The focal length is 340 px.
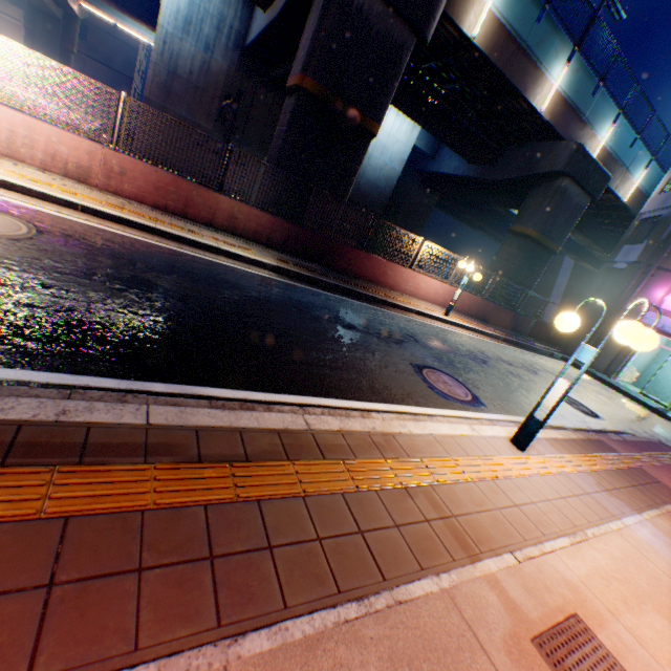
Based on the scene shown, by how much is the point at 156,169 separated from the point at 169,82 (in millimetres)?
11588

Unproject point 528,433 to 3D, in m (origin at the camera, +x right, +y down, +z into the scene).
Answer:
(2.69, 1.36, 4.67)

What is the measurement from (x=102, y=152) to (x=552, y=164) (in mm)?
19031

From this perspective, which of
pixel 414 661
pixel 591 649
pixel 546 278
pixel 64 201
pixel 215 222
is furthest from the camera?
pixel 546 278

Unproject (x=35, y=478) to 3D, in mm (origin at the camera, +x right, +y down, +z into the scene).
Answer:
(-1631, 777, 1821)

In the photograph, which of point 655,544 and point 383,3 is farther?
point 383,3

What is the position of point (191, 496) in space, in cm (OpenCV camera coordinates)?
(-90, 100, 209)

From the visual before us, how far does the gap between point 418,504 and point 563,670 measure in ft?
4.05

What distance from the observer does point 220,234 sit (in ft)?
31.9

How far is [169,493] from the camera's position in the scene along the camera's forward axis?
2.06m

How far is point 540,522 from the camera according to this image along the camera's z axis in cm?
339

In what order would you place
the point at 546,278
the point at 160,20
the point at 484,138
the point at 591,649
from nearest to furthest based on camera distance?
the point at 591,649 < the point at 160,20 < the point at 484,138 < the point at 546,278

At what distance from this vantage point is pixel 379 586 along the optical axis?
6.81 feet

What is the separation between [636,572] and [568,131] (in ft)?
65.0

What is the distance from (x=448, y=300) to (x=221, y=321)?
12.3 metres

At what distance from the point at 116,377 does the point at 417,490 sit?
2.94 metres

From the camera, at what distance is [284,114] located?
11312 mm

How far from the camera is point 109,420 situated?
236 cm

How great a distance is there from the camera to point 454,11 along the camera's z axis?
38.6 feet

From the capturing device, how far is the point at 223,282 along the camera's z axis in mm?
6684

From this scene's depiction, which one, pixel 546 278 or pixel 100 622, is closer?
pixel 100 622

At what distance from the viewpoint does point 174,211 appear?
919 cm
